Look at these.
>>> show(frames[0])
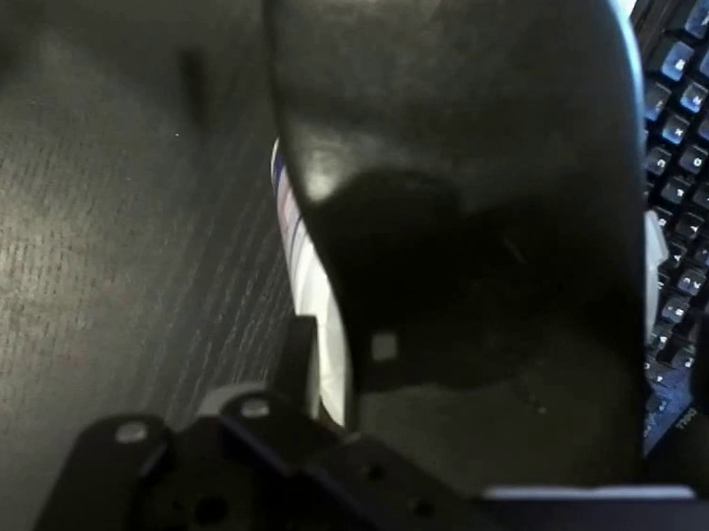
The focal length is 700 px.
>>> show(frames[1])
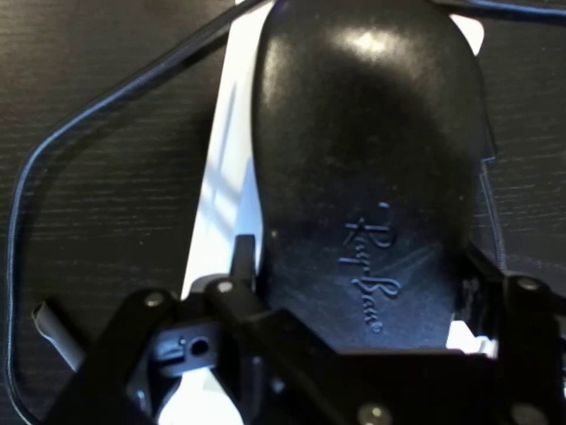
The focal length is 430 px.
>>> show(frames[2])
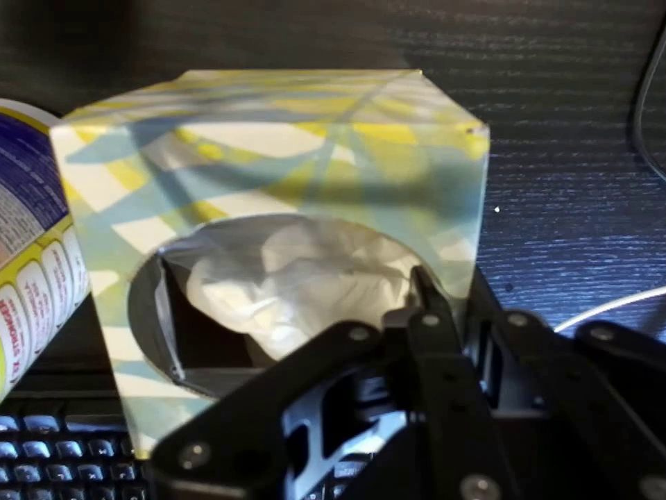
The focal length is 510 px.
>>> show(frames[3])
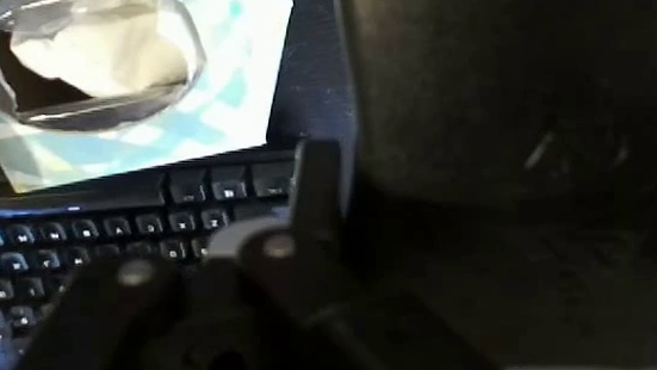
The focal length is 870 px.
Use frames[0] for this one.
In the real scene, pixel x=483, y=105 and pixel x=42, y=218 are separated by 311 mm, point to point.
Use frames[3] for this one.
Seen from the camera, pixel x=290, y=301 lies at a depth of 109 mm.
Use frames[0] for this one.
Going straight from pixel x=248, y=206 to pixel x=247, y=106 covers 55 mm.
